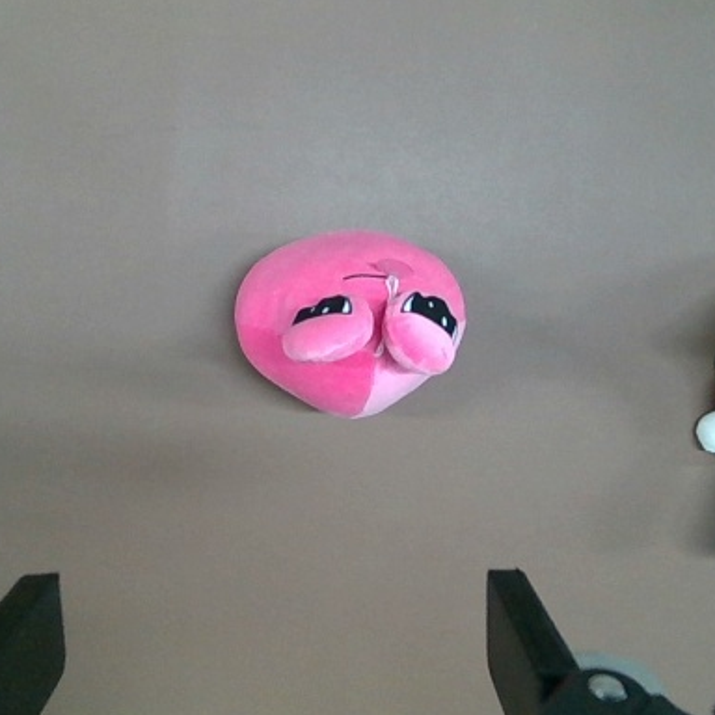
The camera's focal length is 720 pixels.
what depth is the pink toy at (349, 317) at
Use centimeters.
47.3 cm
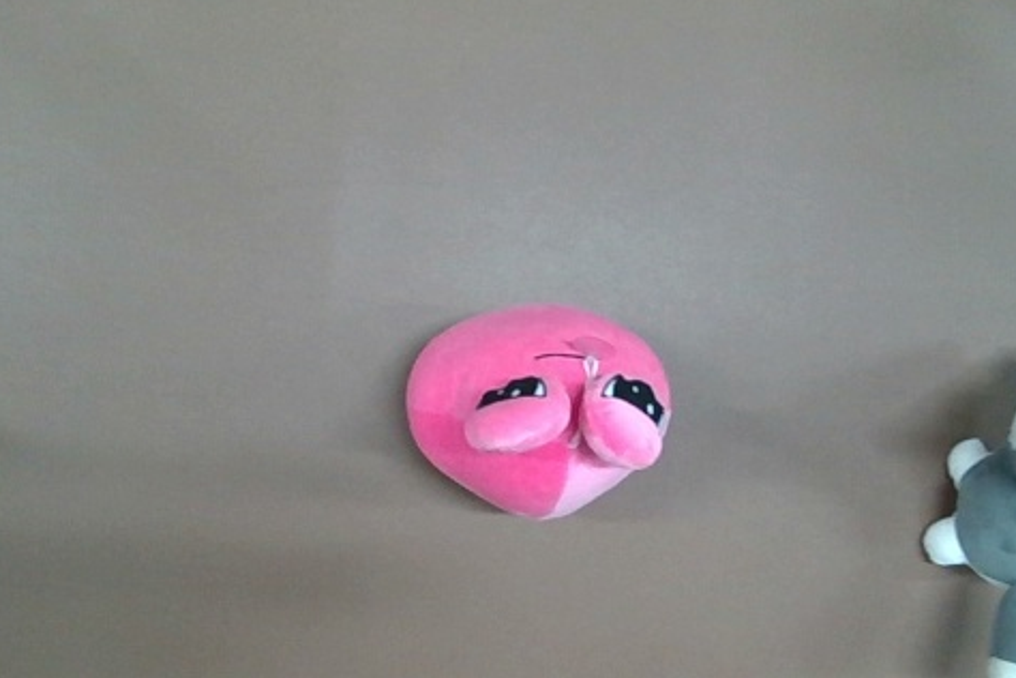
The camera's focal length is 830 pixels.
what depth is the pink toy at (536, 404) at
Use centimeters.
47.3 cm
